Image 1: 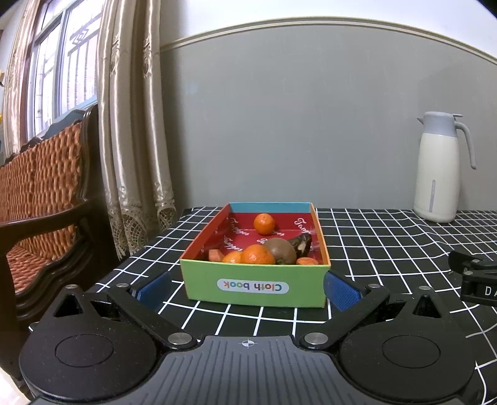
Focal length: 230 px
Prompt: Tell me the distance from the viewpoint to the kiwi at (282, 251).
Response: 29.7 centimetres.

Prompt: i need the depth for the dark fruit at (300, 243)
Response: 33.9 centimetres.

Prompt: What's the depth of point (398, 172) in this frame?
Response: 53.4 centimetres.

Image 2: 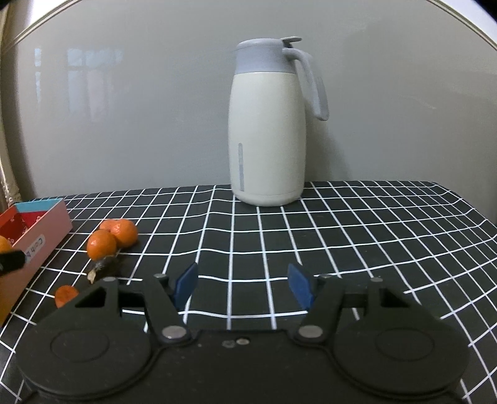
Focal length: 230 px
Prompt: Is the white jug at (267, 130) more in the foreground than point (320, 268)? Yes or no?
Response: No.

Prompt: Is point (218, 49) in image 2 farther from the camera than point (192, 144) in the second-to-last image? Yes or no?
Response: No.

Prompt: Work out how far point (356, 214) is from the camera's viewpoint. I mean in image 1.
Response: 52.7 centimetres.

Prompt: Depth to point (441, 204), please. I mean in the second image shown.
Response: 35.9 centimetres.

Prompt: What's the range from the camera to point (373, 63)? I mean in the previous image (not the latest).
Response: 46.4 centimetres.

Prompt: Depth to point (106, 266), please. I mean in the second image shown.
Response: 21.0 centimetres.

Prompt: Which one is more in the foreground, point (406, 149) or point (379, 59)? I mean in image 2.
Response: Point (379, 59).

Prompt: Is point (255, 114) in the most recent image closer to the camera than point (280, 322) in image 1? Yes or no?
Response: No.

